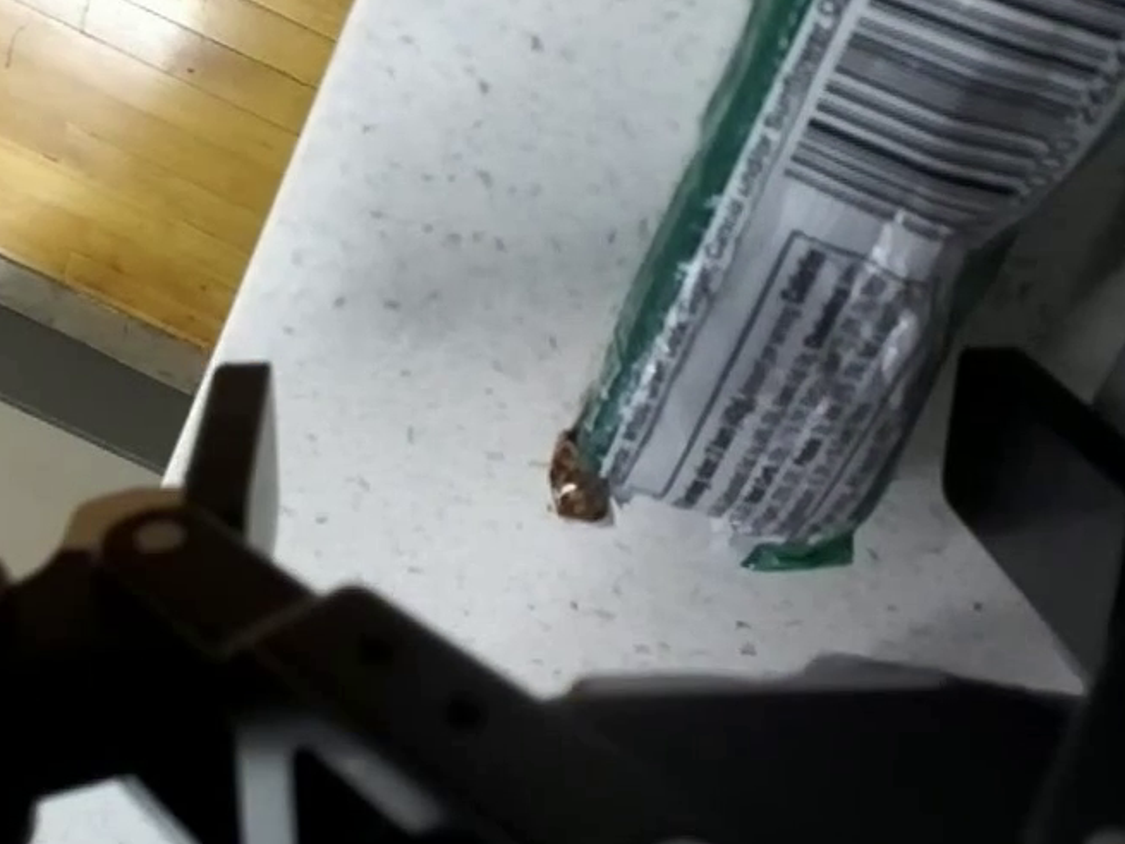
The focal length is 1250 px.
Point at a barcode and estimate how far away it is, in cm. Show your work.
Pixel: (1003, 31)
Edge pixels: (851, 27), (1088, 132)
Size in pixels = √((1088 − 851)² + (132 − 27)²) = 259 px
Physical size ≈ 2.6 cm
Distance from the camera = focal length × physical size ÷ size in pixels = 1250 × 2.6 ÷ 259 = 12.5 cm
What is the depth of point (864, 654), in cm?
21.9
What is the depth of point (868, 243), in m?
0.138
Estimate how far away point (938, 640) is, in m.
0.212
